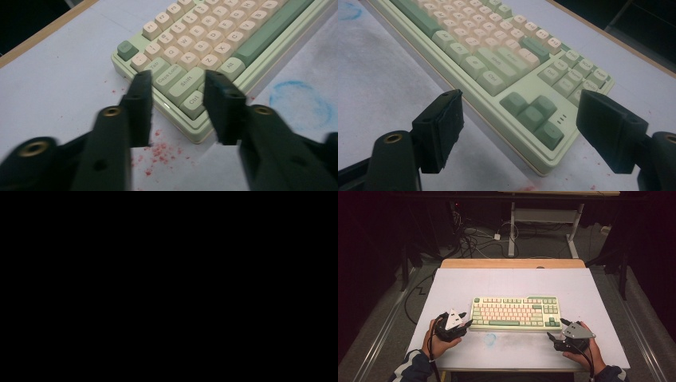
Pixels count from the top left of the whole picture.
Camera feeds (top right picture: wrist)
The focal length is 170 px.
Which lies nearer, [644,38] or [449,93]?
[449,93]

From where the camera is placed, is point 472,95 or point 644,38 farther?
point 644,38

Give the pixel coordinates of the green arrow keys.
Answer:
(533, 114)

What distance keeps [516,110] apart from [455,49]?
85mm

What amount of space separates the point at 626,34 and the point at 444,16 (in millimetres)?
1587

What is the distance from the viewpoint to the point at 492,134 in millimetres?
152

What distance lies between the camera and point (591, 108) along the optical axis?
8.7 centimetres

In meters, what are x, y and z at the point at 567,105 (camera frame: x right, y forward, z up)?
(0.058, 0.165, -0.010)

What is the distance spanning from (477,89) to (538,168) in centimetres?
8.2

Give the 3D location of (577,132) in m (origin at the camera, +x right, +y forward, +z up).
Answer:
(0.061, 0.150, -0.032)

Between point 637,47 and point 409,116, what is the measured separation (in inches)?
66.03

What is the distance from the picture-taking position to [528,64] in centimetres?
18.4

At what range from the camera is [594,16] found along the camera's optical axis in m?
1.451

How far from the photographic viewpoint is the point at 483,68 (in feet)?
0.526

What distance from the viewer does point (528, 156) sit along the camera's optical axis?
0.448ft

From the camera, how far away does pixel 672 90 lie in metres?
0.308

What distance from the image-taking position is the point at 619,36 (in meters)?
1.393

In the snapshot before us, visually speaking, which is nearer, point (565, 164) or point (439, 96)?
point (439, 96)
